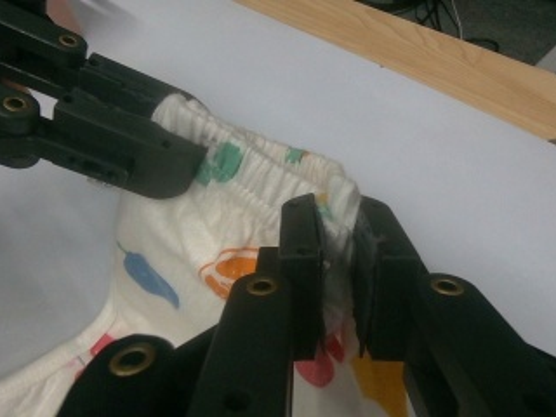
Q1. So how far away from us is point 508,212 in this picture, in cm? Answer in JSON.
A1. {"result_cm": 21.1}

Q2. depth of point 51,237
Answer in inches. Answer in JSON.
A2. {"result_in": 9.5}

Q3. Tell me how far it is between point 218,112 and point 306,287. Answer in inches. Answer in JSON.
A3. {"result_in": 9.4}

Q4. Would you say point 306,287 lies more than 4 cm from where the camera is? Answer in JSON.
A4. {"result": true}

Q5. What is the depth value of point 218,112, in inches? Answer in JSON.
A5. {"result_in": 11.4}

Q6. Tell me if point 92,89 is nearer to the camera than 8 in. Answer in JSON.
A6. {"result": true}

